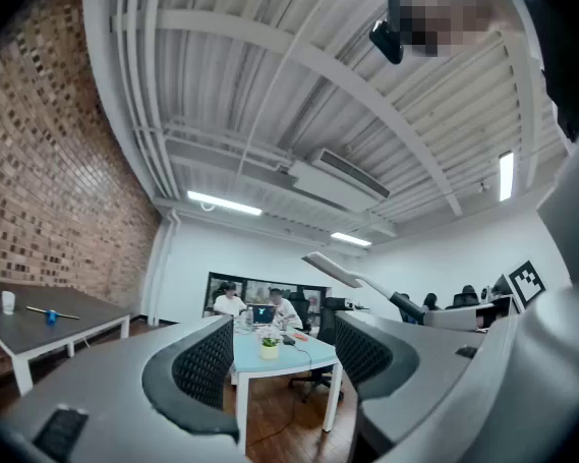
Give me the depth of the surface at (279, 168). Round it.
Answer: Somewhere near 235cm.
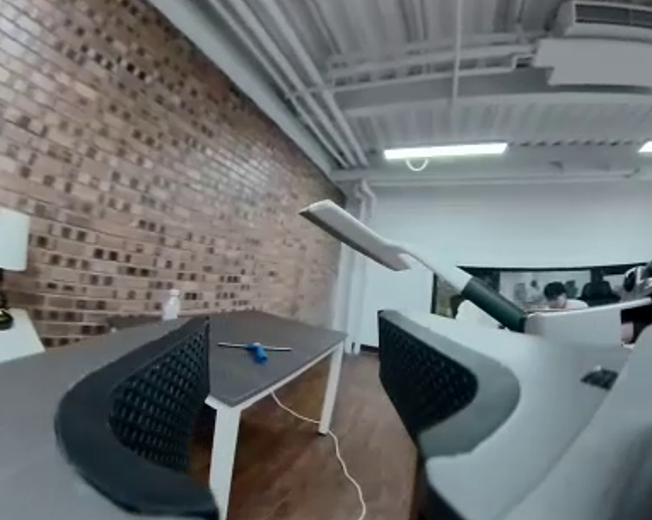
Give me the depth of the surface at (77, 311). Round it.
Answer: Somewhere near 88cm.
